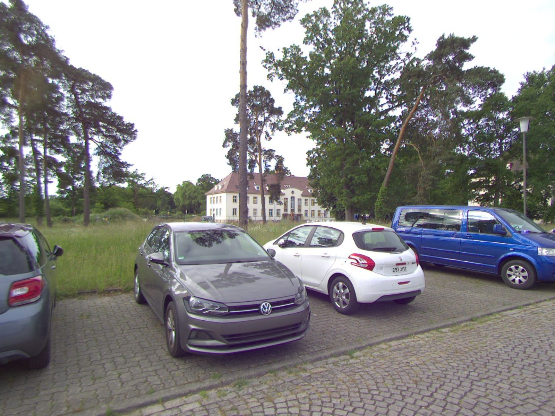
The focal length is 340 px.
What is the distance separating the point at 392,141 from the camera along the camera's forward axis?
137ft

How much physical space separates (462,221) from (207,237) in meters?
7.40

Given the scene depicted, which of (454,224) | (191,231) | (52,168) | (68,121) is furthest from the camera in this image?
(52,168)

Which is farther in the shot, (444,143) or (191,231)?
(444,143)

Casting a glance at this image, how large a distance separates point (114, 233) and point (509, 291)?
37.3 feet

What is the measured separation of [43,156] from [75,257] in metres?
37.4

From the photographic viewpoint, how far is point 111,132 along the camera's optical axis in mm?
44383

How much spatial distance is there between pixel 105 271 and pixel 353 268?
5362mm

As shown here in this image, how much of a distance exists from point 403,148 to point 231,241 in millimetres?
39219

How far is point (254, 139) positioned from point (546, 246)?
5047cm

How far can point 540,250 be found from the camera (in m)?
7.85

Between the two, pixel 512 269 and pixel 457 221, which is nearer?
pixel 512 269

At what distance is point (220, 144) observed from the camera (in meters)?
52.8

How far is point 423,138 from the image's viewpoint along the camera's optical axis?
126ft

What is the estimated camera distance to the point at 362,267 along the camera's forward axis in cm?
549

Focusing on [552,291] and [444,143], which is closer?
[552,291]

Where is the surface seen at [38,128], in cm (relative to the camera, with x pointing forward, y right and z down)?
(4089, -2895, -921)

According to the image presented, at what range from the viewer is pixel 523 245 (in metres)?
8.13

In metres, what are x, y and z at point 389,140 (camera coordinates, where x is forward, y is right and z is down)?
(42.33, 13.77, -8.01)

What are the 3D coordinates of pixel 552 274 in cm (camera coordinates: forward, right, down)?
(784, 622, 146)

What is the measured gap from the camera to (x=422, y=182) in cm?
3563

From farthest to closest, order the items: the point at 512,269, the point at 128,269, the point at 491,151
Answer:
the point at 491,151, the point at 512,269, the point at 128,269

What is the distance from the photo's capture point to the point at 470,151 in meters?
44.7
